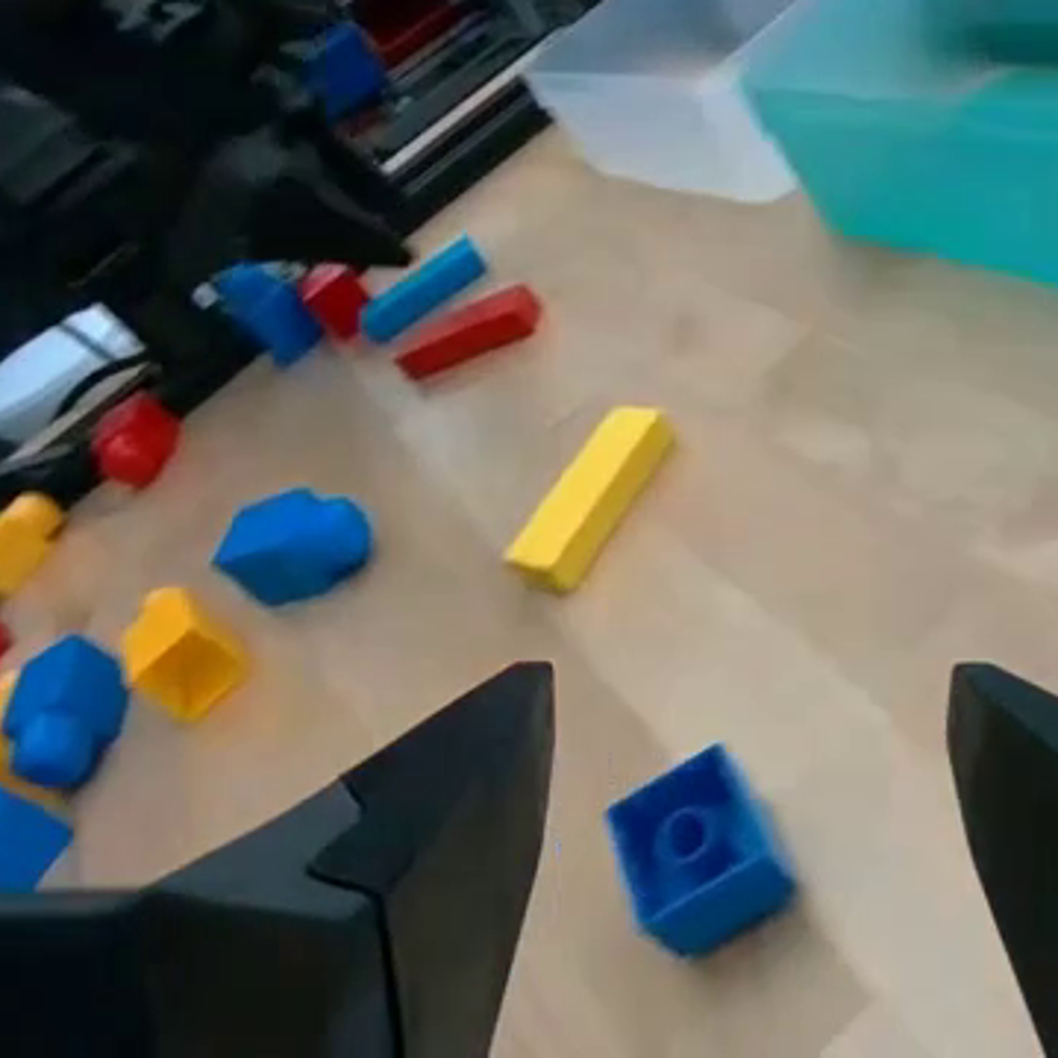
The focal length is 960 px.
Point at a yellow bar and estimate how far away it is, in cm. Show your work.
Pixel: (612, 468)
Opposite edges: (532, 584), (648, 410)
Apparent size = √((648 − 532)² + (584 − 410)²) = 209 px
Actual size ≈ 7.3 cm
Distance from the camera = focal length × actual size / apparent size = 960 × 7.3 / 209 = 33.5 cm
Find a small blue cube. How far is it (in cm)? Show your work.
Pixel: (692, 836)
Opposite edges: (654, 784), (739, 931)
Apparent size = √((739 − 654)² + (931 − 784)²) = 170 px
Actual size ≈ 3.6 cm
Distance from the camera = focal length × actual size / apparent size = 960 × 3.6 / 170 = 20.3 cm
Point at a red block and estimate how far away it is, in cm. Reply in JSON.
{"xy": [495, 321], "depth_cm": 44.5}
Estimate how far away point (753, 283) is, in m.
0.385
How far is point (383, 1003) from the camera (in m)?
0.061
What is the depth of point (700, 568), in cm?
29.3
